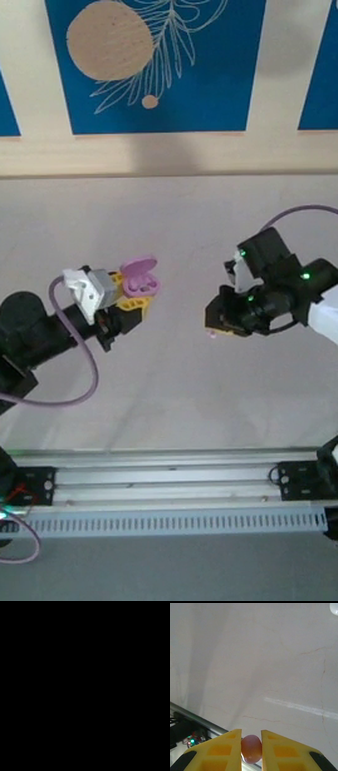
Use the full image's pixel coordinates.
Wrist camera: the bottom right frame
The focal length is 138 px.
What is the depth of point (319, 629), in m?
0.20
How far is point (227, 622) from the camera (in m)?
0.29
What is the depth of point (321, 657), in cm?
20.2
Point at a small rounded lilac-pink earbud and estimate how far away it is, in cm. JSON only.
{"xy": [251, 748], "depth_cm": 8.4}
